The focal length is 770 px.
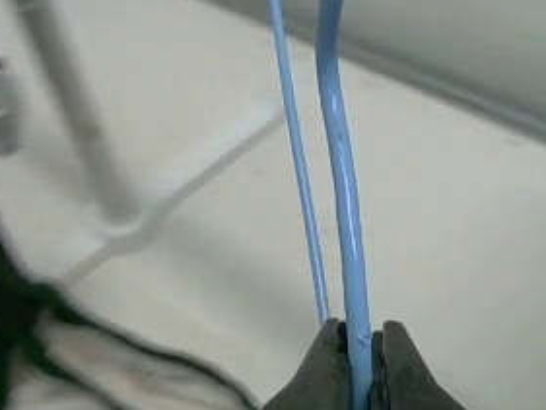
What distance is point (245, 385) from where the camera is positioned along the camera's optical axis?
58.3 cm

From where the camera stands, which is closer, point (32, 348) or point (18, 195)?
point (32, 348)

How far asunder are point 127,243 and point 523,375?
339 millimetres

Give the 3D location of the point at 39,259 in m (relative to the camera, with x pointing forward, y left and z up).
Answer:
(0.651, 0.188, -0.045)

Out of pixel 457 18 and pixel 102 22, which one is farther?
pixel 102 22

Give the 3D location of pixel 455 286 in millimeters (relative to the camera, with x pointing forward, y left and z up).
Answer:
(610, -149, -67)

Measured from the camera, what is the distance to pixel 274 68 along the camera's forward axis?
771mm

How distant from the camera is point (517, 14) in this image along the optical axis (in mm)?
659

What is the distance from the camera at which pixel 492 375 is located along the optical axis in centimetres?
56.3

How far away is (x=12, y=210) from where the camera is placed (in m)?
0.706

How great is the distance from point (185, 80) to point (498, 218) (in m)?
0.337

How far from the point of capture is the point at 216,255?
654mm

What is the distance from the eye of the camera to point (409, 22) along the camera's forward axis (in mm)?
745

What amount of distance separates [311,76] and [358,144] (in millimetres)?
99

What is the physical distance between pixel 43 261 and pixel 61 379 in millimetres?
105

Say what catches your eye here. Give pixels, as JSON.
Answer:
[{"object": "hanger", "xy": [342, 195]}]

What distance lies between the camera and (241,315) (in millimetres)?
619

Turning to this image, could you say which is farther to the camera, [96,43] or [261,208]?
[96,43]
